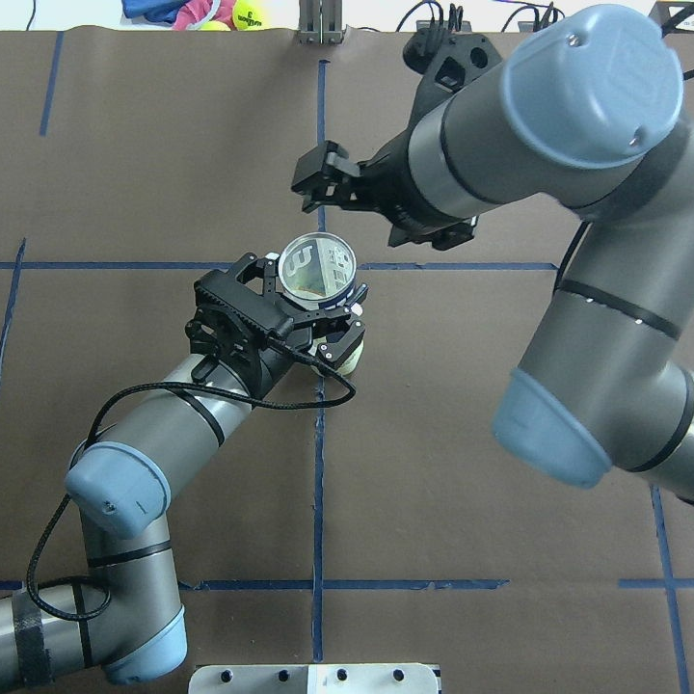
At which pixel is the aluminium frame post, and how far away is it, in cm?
(320, 21), 99.2 cm
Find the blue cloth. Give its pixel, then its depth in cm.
(161, 13), 117.1 cm
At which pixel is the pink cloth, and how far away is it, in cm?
(194, 12), 116.0 cm
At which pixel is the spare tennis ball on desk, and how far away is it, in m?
(246, 14), 1.123 m
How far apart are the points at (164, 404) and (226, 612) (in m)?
0.32
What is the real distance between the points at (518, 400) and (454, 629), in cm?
43.7
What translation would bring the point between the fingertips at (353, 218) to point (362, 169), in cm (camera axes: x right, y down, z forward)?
0.5, -1.7, -10.5
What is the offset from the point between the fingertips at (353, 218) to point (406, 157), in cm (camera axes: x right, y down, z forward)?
3.2, -1.0, -16.1
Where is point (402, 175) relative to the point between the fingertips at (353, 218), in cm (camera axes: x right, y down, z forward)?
2.9, 0.2, -16.3
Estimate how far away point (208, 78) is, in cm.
100.8
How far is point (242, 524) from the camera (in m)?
0.78
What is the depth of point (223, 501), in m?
0.79
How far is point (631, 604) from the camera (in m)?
0.75
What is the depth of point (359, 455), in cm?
81.0
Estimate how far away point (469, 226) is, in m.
0.54
